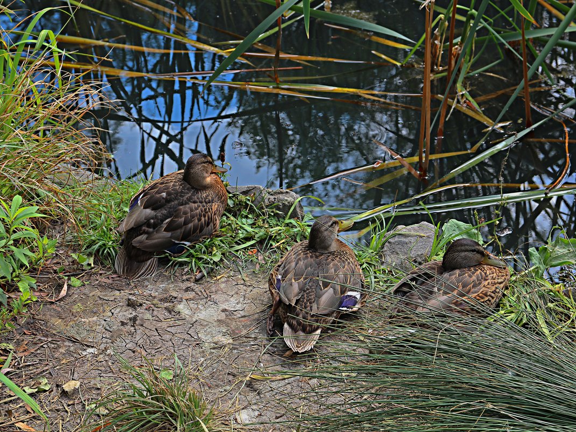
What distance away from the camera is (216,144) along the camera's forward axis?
19.7 feet

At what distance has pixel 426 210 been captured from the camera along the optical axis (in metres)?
4.53

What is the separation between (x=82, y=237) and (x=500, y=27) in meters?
6.06

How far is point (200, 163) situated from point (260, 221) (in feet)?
1.99

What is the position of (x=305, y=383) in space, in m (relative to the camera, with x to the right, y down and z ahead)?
(0.09, 0.86, 3.09)

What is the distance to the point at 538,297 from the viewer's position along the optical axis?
11.9 ft

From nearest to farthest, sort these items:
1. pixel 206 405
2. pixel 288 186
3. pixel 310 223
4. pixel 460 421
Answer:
pixel 460 421
pixel 206 405
pixel 310 223
pixel 288 186

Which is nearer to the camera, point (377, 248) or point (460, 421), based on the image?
point (460, 421)

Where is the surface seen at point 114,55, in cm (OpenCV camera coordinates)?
(-208, -193, 724)

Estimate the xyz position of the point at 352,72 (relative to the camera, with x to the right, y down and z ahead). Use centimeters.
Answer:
(75, -168, 702)

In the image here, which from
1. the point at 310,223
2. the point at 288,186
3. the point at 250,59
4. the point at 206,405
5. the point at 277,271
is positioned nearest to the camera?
the point at 206,405

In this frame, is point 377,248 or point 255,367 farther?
point 377,248

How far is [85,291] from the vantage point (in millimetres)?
3754

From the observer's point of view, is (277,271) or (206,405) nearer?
(206,405)

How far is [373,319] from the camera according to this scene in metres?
2.88

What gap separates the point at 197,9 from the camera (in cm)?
825

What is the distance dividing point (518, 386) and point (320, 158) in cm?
385

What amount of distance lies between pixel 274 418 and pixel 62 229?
7.12ft

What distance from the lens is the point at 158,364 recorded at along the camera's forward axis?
3.24 meters

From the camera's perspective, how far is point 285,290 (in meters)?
3.42

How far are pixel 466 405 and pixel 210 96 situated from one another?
17.0ft

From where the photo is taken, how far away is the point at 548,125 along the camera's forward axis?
20.4 feet

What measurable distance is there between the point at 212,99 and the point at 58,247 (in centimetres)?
310
